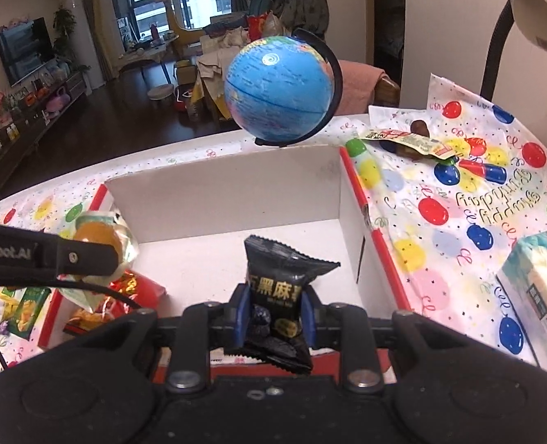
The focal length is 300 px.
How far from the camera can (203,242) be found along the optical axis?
377mm

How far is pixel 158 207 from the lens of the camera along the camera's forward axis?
1.142 feet

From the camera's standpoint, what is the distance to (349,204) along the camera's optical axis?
0.303 metres

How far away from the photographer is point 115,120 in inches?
102.89

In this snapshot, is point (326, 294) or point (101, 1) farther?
point (101, 1)

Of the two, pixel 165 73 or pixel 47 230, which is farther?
pixel 165 73

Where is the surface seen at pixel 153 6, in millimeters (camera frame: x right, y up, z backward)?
(-1857, 3311, -3548)

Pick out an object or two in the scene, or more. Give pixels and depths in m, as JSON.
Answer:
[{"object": "black snack packet", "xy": [278, 293], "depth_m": 0.134}]

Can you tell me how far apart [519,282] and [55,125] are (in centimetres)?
421.3

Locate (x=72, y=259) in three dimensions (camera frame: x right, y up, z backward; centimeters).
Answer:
(-8.2, -1.5, -10.5)

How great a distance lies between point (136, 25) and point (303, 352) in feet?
17.118

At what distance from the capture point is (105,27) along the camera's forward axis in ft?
11.131

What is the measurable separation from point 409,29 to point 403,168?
75.9cm

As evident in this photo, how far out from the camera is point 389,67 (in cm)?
276.5

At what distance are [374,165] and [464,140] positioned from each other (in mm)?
193

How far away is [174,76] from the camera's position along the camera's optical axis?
10.561 feet

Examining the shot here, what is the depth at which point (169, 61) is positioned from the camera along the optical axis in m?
3.247

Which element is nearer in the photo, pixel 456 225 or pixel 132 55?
pixel 456 225
